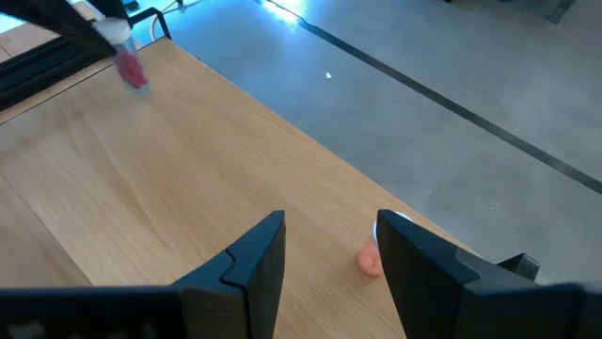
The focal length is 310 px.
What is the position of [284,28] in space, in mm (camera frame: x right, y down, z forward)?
(-144, -922, 1969)

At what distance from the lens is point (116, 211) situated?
23.4cm

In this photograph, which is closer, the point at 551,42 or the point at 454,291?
the point at 454,291

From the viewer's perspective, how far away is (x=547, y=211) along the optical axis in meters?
1.376

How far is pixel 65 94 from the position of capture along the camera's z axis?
11.47 inches

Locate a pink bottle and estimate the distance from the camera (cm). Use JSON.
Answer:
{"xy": [369, 259], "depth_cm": 22.9}

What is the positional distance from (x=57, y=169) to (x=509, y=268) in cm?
35.6

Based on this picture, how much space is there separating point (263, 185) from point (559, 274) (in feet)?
4.867

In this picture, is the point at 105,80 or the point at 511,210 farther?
the point at 511,210

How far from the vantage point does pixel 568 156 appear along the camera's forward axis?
5.120 ft

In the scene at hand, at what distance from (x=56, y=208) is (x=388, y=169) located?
133.6 cm

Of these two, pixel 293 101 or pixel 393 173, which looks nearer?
pixel 393 173

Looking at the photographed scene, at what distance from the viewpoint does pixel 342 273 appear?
222mm

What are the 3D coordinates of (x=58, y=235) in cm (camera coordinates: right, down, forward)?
(-18.2, 4.8, 22.1)

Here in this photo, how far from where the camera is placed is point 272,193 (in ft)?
0.827

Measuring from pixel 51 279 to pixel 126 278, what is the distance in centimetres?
5.1

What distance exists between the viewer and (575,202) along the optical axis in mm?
1410

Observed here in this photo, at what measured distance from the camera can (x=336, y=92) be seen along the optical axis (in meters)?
1.682
